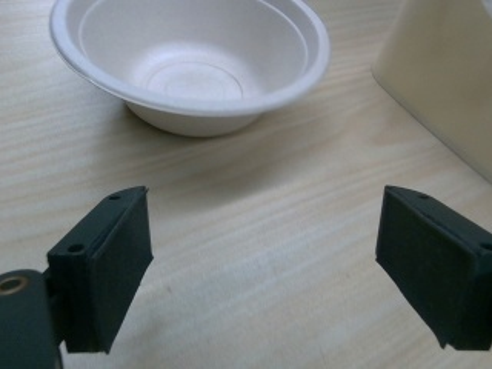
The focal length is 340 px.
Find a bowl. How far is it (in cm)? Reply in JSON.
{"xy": [206, 62], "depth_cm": 21.9}
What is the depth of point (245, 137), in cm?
18.5
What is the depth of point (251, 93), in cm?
20.7
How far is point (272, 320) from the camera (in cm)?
13.1
